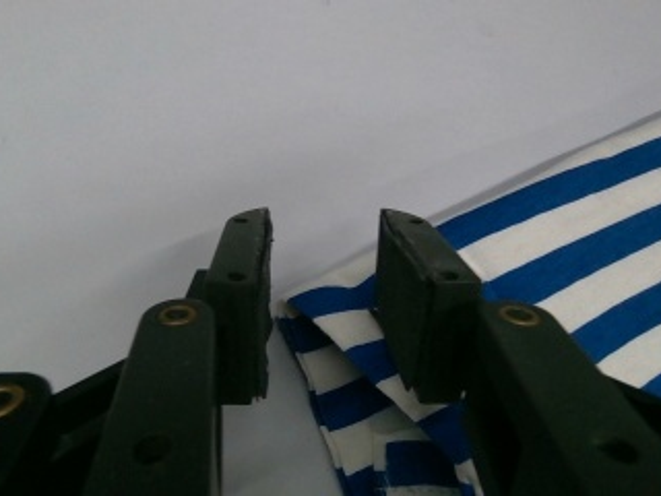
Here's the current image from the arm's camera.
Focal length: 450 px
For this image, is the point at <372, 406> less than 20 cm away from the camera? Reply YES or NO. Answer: YES
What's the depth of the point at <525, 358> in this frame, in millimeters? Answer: 63
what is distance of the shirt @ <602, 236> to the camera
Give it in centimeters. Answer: 14.4
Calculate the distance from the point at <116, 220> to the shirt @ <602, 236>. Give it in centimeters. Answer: 14.3
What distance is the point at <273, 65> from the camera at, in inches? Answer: 5.9
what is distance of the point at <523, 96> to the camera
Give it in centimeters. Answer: 16.4
